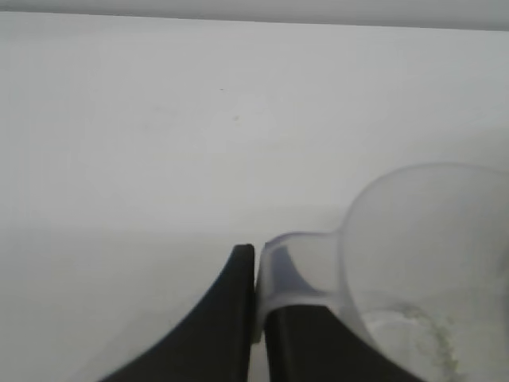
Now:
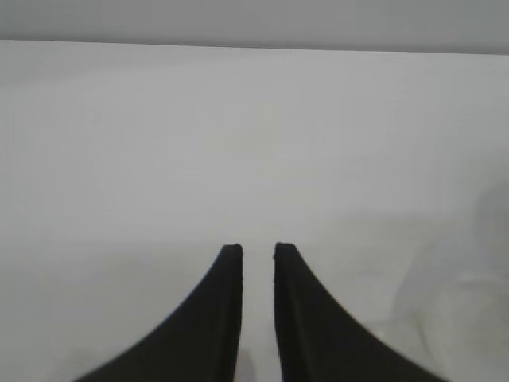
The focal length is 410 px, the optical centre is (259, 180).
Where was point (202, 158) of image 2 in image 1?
[50, 137]
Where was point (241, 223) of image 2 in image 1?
[66, 217]
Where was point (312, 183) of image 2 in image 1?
[179, 169]
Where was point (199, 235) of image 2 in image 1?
[2, 232]
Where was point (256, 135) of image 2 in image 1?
[130, 112]
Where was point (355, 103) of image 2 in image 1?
[264, 78]
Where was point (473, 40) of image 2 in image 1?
[422, 14]
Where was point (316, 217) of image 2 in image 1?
[168, 211]
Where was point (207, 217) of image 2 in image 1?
[24, 209]
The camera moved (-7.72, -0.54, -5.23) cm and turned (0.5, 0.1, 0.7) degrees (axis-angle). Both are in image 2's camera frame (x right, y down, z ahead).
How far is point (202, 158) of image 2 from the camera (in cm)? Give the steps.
Match in image 1: (50, 137)
Lens distortion: small
Without the rotation = (50, 137) rotated by (-0.5, -0.1, -0.7) degrees = (49, 143)
Disparity in x = 49 - 202 = -153 px
Pixels from centre = 49 - 259 = -210 px
Depth = (focal length * move right - pixels from centre * move ahead) / disparity = (410 * (-7.72) - (-210) * (-5.23)) / (-153) = (-3165.2 - 1098.3) / (-153) = -4263.5 / (-153) = 27.9 cm
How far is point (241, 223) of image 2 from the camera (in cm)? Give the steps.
Match in image 1: (66, 217)
Lens distortion: small
Without the rotation = (66, 217) rotated by (-0.5, -0.1, -0.7) degrees = (65, 223)
Disparity in x = 65 - 241 = -176 px
Pixels from centre = 65 - 259 = -194 px
Depth = (focal length * move right - pixels from centre * move ahead) / disparity = (410 * (-7.72) - (-194) * (-5.23)) / (-176) = (-3165.2 - 1014.62) / (-176) = -4179.82 / (-176) = 23.7 cm
